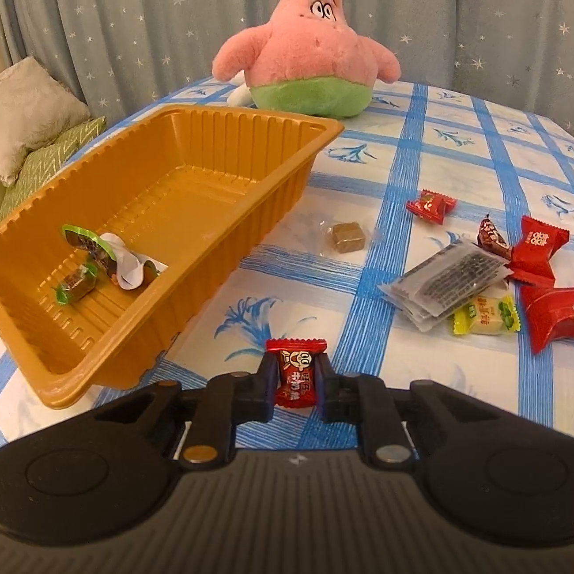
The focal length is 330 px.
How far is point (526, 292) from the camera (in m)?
0.187
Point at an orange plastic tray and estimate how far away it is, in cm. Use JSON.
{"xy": [191, 184], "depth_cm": 31.0}
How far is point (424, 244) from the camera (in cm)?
23.6
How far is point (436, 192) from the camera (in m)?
0.276
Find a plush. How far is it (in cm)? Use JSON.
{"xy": [304, 62], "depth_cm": 30.5}
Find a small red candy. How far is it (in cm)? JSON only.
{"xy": [297, 391], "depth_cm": 13.6}
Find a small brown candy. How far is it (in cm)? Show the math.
Pixel: (349, 236)
Opposite edges: (332, 240), (364, 234)
Apparent size = sqrt((364 - 332)^2 + (240 - 234)^2) = 33 px
Real size ≈ 2.4 cm
Distance from the camera = focal length * real size / apparent size = 330 * 2.4 / 33 = 24.0 cm
